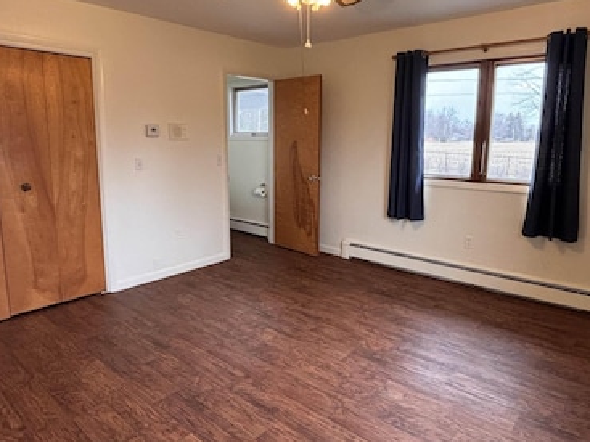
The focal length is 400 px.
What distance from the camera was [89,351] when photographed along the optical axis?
261cm

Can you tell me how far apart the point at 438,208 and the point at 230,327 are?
2169 mm

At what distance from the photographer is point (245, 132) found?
5.55m

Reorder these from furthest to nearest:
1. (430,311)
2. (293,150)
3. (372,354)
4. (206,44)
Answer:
(293,150) > (206,44) > (430,311) > (372,354)

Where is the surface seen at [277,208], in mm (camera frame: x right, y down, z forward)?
(-202, -177, 4925)

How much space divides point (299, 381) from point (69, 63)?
2.86 metres

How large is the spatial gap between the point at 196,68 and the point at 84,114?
3.74ft

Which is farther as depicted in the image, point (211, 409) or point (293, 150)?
point (293, 150)

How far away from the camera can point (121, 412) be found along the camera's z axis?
2.05m

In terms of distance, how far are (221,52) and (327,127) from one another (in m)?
1.36

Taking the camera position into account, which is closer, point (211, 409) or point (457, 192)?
point (211, 409)

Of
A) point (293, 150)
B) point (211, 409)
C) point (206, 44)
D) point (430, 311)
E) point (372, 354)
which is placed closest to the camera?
point (211, 409)

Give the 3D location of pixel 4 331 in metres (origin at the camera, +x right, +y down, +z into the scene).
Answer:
(-2.00, 0.75, 2.89)

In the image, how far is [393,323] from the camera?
9.68ft

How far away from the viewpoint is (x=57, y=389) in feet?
7.31

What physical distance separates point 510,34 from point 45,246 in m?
4.03

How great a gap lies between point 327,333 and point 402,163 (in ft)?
6.00

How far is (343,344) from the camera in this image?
2.67 metres

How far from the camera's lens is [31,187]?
3.04 m

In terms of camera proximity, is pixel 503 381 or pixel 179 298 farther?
pixel 179 298

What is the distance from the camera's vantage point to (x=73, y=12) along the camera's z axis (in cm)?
302

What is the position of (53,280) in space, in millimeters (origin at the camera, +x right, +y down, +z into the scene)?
(-1892, 455, 3257)

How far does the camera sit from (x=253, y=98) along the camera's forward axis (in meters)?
5.44
